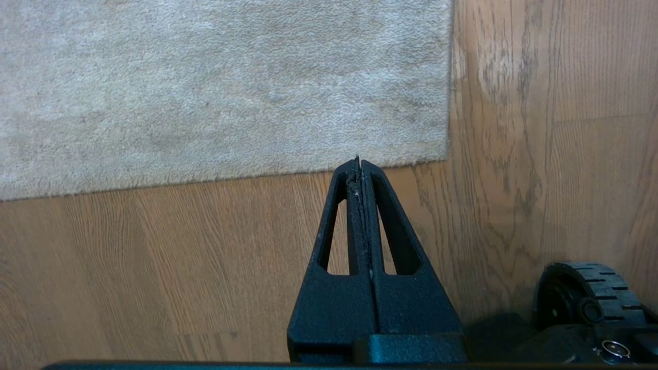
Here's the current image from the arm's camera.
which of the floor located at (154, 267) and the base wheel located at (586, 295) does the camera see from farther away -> The floor lies farther out.
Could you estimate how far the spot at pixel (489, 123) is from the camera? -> Roughly 0.478 meters from the viewpoint.
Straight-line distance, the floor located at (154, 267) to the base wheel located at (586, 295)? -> Approximately 0.669 meters.
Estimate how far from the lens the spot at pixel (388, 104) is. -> Close to 0.459 meters.
